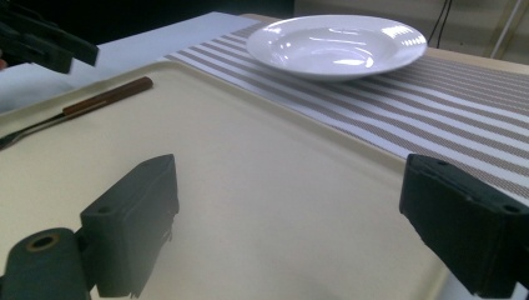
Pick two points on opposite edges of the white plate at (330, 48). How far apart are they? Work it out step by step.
Real size ≈ 19.9 cm
Edges: (247, 48), (426, 48)
Size in the image = 426 - 247 = 179 px
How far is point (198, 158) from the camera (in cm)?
22.4
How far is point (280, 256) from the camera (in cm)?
15.3
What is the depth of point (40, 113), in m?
0.293
